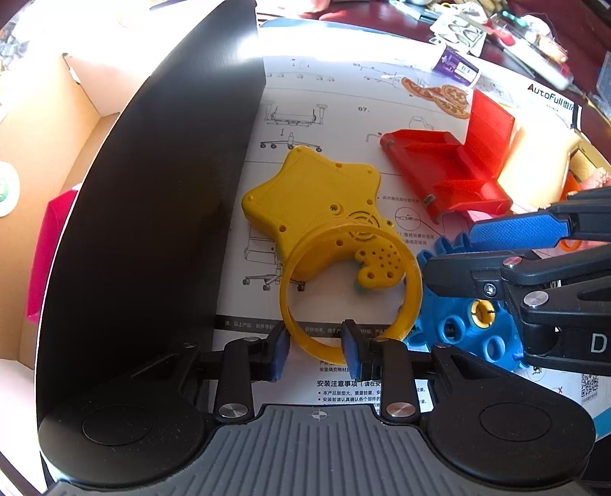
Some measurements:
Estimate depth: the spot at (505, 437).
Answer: Along the camera's viewing axis, the spot at (505, 437) is 0.042 m out.
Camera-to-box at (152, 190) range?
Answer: From where the picture was taken, the box at (152, 190) is about 0.090 m away.
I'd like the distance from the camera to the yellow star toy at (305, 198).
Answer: The depth of the yellow star toy at (305, 198) is 0.179 m.
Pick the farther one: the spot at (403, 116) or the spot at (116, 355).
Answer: Of the spot at (403, 116) and the spot at (116, 355), the camera is farther from the spot at (403, 116).
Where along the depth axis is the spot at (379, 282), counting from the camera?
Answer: The spot at (379, 282) is at a depth of 0.163 m.
